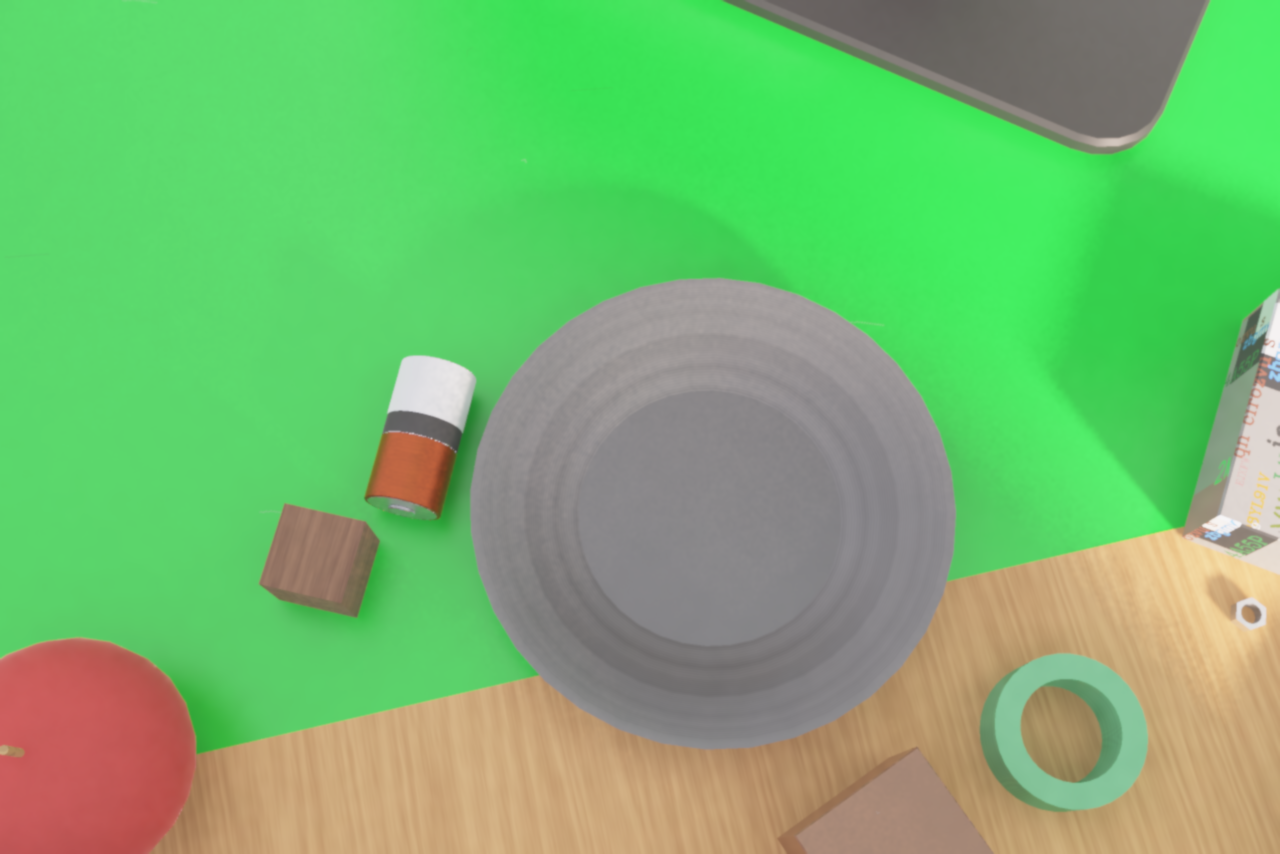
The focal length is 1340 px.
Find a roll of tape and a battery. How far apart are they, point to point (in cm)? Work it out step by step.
Roll of tape: at (1108, 711), depth ≈ 42.9 cm
Battery: at (420, 438), depth ≈ 44.0 cm
Difference across the image ≈ 23.8 cm
Depth difference = 44.0 - 42.9 = 1.1 cm
Straight-line distance = sqrt(difference across the image^2 + depth difference^2) = sqrt(23.8^2 + 1.1^2) = 23.8 cm
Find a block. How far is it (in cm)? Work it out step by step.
Location: (320, 560)
Edges: (270, 547), (370, 572)
Size in the image = sqrt((370 - 270)^2 + (572 - 547)^2) = 103 px
Physical size ≈ 3.4 cm
Distance = focal length * physical size / size in the image = 1340 * 3.4 / 103 = 44.2 cm
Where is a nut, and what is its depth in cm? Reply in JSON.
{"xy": [1255, 608], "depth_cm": 45.0}
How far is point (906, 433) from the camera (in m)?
0.45
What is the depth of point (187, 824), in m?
0.43
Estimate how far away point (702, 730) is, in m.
0.42
